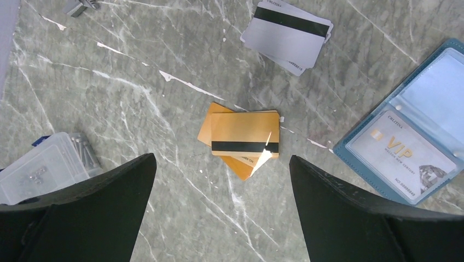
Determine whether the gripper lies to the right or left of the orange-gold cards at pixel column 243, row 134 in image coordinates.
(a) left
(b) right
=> a
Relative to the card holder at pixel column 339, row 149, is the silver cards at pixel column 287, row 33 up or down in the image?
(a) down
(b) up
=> b
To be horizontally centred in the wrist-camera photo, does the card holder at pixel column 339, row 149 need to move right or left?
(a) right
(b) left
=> b
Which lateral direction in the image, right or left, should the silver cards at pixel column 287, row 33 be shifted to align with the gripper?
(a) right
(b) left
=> b
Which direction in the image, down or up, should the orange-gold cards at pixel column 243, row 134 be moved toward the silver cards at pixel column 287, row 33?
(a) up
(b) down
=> a
